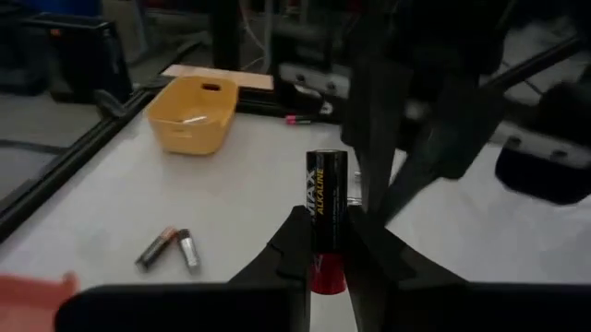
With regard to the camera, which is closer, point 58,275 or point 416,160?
point 416,160

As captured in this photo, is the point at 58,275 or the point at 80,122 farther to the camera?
the point at 80,122

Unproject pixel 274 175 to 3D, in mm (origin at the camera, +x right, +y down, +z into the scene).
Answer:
(-31, 9, 414)

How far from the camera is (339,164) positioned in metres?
0.10

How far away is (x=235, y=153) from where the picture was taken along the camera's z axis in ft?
1.46

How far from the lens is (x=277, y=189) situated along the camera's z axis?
39.3 centimetres

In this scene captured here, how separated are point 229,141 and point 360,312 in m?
0.41

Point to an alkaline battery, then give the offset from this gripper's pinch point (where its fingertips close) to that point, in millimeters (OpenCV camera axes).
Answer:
(325,217), offset (-1, -3, -13)

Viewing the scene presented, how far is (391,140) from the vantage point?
13.8 cm

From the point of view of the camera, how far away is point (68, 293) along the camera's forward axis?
22.7 cm

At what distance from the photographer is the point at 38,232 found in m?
0.31

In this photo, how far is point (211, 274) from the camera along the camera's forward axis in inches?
11.53

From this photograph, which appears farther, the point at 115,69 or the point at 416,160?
the point at 115,69

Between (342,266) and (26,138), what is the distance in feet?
7.63

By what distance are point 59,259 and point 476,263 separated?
43.4cm

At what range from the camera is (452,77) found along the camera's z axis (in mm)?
144

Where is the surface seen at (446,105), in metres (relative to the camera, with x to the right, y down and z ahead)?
(0.070, -0.030, 0.141)

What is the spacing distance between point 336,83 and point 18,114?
2.56 m
